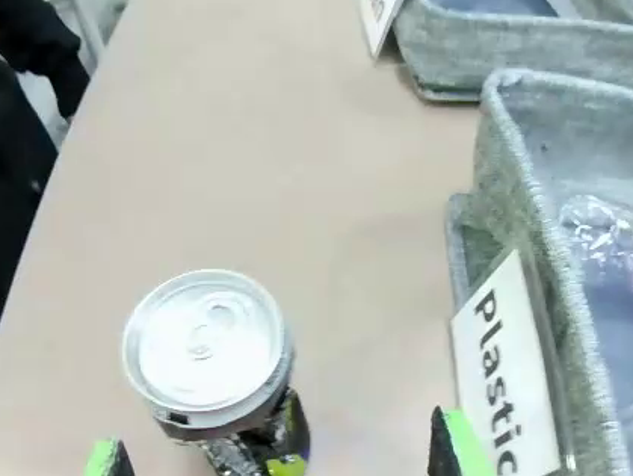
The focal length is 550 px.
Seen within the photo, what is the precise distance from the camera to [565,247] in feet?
0.66

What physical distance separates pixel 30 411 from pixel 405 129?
0.34 metres

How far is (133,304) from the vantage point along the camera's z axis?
332mm

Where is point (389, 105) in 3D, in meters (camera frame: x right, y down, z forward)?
(0.061, -0.110, 0.443)

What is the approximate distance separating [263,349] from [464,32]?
1.015ft

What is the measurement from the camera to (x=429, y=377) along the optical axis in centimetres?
29.2

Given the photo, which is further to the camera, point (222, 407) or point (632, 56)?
point (632, 56)

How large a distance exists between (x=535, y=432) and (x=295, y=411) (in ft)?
0.35

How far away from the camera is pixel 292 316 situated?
1.054 feet

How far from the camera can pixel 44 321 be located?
0.33 m

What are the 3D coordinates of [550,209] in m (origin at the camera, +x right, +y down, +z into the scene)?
(0.097, -0.013, 0.214)

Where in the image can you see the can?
(218,378)

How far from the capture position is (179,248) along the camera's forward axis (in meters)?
0.36

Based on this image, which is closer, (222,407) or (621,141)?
(222,407)

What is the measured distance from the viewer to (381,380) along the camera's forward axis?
0.961ft

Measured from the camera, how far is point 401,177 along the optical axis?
38.9 centimetres

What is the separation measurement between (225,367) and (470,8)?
507mm

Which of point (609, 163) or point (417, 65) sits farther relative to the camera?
point (417, 65)
